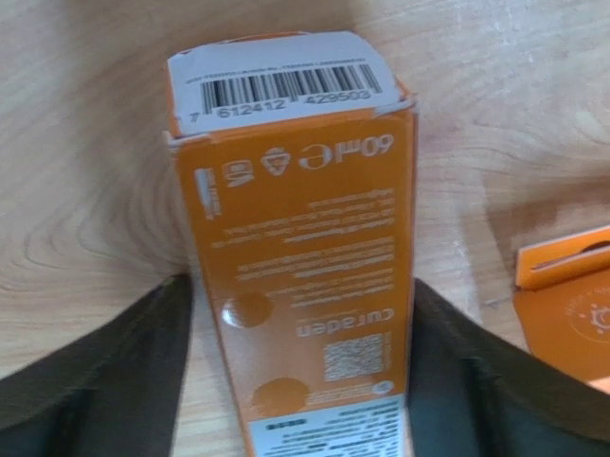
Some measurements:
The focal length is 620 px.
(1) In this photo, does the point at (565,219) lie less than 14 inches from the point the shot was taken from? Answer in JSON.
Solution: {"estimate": true}
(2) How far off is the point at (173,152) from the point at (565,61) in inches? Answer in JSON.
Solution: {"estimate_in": 3.2}
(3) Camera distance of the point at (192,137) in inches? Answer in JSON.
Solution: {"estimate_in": 3.5}
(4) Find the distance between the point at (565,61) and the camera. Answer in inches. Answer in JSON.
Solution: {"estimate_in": 4.8}
